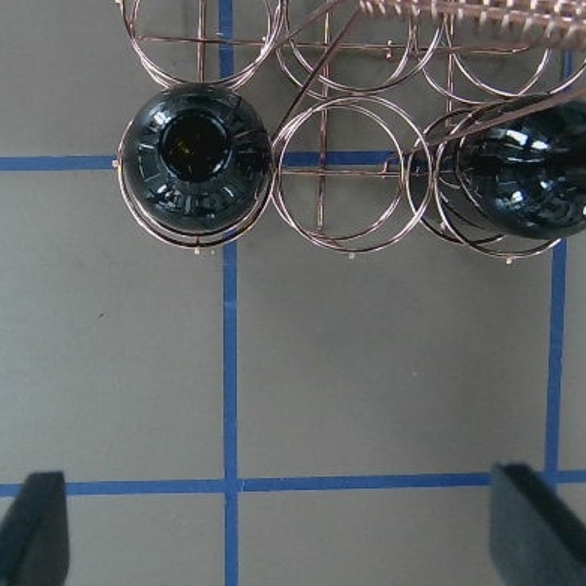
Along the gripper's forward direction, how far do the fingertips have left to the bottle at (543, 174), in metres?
Something like 0.159 m.
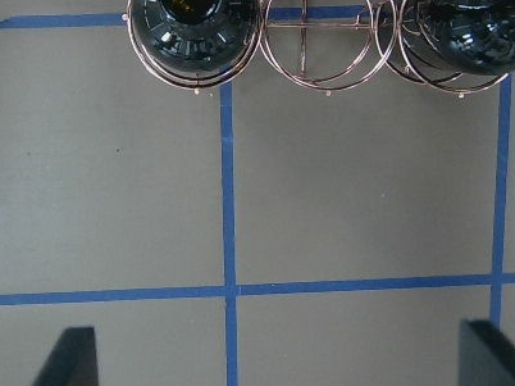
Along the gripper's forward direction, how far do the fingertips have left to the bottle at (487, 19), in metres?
Something like 0.166 m.
